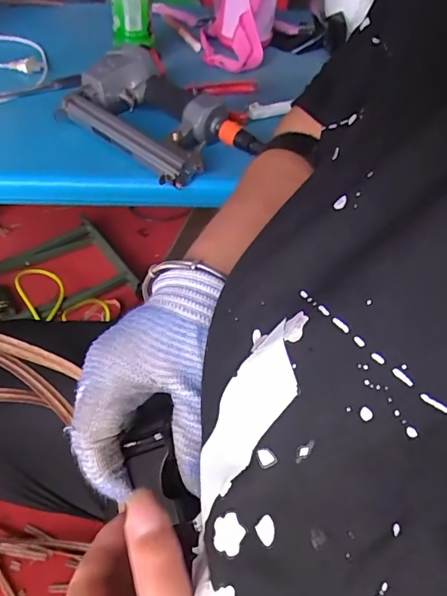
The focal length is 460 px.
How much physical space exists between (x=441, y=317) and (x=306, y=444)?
55mm

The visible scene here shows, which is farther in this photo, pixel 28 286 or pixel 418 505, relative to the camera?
pixel 28 286

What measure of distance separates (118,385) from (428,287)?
5.96 inches

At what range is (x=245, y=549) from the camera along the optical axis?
14.1cm

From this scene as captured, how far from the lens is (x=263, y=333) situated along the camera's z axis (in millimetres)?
177

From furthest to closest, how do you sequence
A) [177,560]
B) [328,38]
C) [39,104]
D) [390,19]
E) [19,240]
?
[19,240] → [328,38] → [39,104] → [390,19] → [177,560]

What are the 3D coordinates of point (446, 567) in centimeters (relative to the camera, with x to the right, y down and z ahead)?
(5.4, 6.6, 11.1)

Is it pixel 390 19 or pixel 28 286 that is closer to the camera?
pixel 390 19

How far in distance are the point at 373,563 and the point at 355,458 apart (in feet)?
0.092

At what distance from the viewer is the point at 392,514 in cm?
12.4

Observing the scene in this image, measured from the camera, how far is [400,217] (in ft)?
0.501

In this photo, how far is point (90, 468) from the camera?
0.222 metres

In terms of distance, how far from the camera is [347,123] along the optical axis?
295 mm

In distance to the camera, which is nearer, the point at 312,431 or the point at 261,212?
the point at 312,431

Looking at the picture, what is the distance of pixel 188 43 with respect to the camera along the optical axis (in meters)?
0.801

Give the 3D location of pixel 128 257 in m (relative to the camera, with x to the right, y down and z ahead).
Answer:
(-0.261, -0.108, 1.251)

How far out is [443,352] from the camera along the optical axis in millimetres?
134

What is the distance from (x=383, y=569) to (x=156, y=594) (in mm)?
90

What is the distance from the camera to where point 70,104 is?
591 millimetres

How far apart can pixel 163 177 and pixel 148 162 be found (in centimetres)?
2.7

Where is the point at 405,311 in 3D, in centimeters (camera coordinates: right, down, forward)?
(5.4, 0.4, 13.9)

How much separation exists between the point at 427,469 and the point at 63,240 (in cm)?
110.4

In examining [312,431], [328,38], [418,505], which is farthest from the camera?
[328,38]
